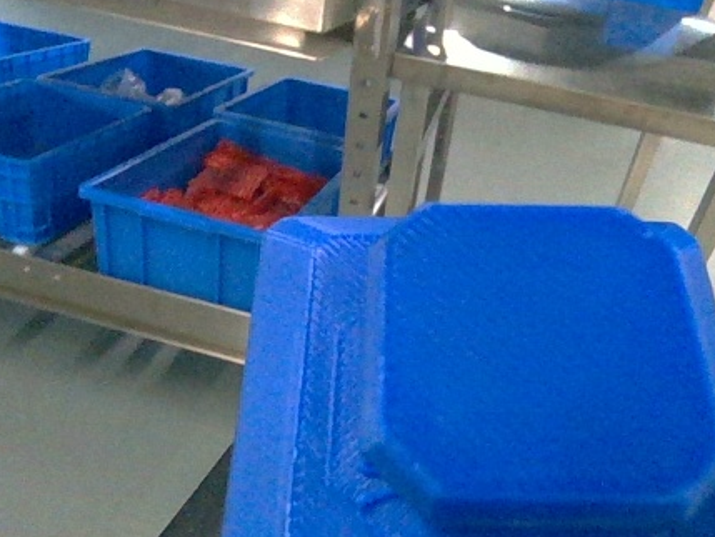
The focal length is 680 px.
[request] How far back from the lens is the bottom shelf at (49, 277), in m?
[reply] around 1.173 m
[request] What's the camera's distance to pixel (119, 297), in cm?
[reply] around 115.6 cm
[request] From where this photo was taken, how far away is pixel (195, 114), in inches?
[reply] around 63.6 in
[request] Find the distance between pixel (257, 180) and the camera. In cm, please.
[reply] around 137.9 cm
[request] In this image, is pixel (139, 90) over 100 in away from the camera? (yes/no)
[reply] no
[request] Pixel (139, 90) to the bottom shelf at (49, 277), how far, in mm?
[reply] around 756 mm
